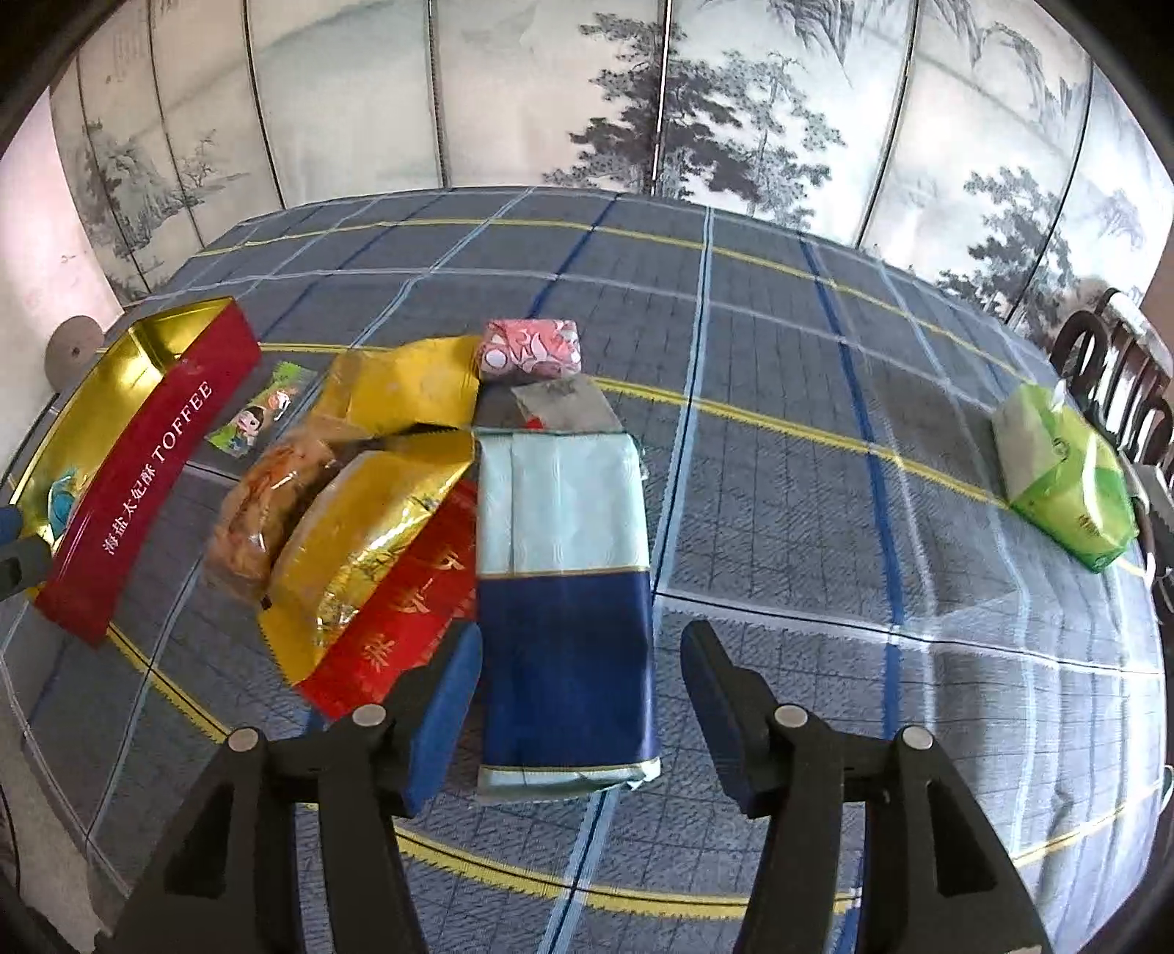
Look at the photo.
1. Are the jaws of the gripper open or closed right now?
Open
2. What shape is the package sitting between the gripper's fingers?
Rectangular
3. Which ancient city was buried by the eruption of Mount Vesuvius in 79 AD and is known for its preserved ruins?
Pompeii
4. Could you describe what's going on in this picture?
A gripper reaches over a table covered with a plaid cloth, where a group of wrapped snacks and packets sits beside a long red and gold box. A green and white pack lies off to the right. Behind the table are panels painted with trees and mountains in an ink-wash style.
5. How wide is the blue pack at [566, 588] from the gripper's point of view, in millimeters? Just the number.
52
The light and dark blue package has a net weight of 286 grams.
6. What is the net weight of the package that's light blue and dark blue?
The light and dark blue package has a net weight of 286 grams.
